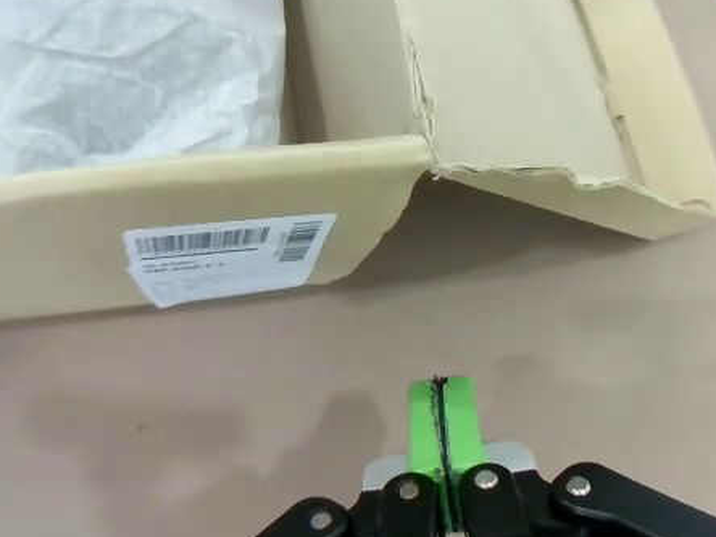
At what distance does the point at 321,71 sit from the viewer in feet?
0.661

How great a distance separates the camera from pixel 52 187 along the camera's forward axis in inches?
3.92

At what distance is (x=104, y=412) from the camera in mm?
195

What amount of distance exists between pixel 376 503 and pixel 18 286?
118 mm

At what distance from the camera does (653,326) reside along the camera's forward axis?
0.267 m

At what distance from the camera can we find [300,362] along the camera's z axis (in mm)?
219

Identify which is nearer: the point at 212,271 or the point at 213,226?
the point at 213,226

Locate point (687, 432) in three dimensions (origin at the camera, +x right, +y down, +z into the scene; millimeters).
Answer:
(167, 86, 258)

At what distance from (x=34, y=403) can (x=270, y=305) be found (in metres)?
0.098

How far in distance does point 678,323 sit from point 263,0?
0.823 ft

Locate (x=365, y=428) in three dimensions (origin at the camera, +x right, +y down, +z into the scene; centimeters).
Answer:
(0.2, 6.1, 21.9)

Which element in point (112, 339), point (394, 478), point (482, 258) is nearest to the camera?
point (394, 478)

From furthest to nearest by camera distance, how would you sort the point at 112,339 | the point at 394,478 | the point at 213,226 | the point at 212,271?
the point at 112,339, the point at 212,271, the point at 213,226, the point at 394,478

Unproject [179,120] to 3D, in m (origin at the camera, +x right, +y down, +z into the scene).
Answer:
(-0.054, -0.044, 0.167)

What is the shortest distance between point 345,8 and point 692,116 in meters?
0.203

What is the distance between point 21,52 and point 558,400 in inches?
9.67

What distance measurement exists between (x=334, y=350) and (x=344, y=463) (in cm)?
4.4

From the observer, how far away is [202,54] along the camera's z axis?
0.171 metres

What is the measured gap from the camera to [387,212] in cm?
14.3

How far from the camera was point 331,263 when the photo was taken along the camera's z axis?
7.07 inches

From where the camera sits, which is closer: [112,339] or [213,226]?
[213,226]

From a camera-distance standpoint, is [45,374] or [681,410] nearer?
[45,374]

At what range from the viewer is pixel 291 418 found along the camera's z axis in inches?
8.36
